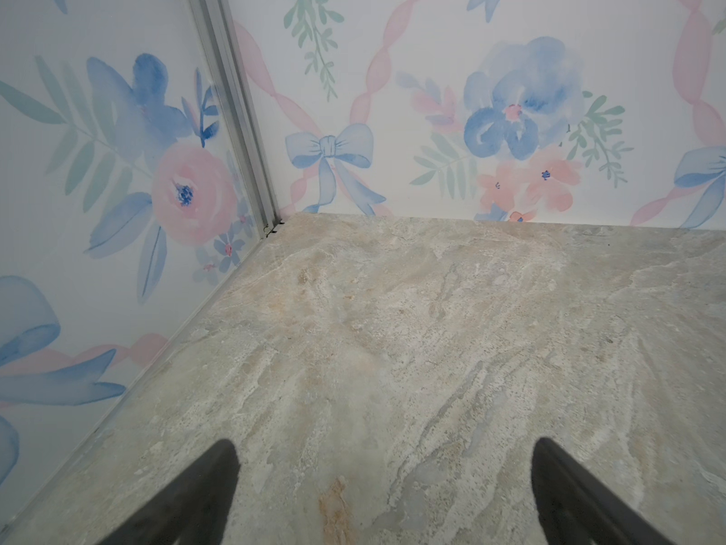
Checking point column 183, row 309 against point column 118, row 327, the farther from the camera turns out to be point column 183, row 309.
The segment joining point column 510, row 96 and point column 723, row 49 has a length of 231 mm.
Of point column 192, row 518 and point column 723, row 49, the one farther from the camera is point column 723, row 49.
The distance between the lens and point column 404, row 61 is 412 mm.
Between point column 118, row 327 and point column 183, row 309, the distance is 87 mm.
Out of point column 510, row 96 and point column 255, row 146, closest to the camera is point column 510, row 96.
